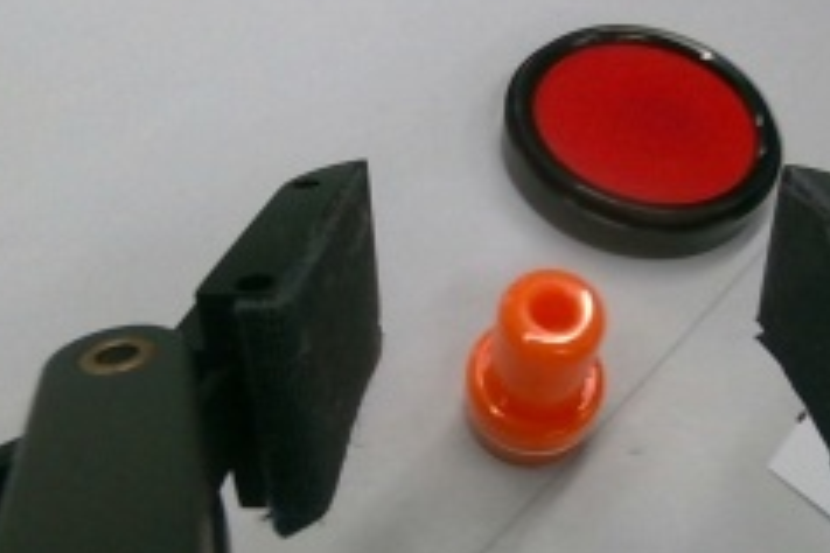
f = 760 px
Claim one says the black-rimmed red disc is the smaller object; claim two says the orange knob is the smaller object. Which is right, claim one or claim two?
claim two
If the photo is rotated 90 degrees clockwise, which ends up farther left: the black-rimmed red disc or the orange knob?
the orange knob
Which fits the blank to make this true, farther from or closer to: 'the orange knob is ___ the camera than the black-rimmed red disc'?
closer to
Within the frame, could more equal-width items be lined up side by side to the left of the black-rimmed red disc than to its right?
yes
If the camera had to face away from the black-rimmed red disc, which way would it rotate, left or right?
left
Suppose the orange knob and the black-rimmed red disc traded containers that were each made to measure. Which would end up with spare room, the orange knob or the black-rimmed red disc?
the orange knob
